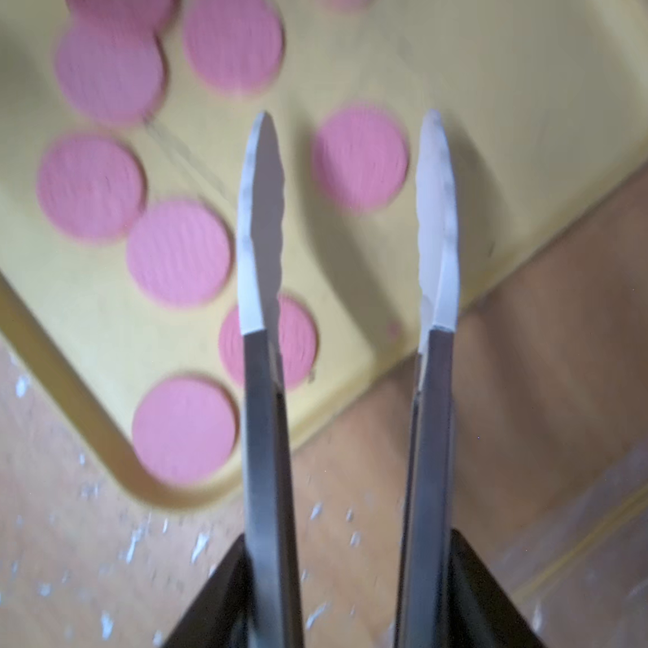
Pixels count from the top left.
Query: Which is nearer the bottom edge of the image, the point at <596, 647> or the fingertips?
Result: the point at <596, 647>
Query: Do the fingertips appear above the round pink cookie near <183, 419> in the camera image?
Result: no
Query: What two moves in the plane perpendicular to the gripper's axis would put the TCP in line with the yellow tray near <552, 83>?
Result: 9.9 cm to the right and 10.7 cm up
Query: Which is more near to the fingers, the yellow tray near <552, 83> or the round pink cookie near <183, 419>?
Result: the round pink cookie
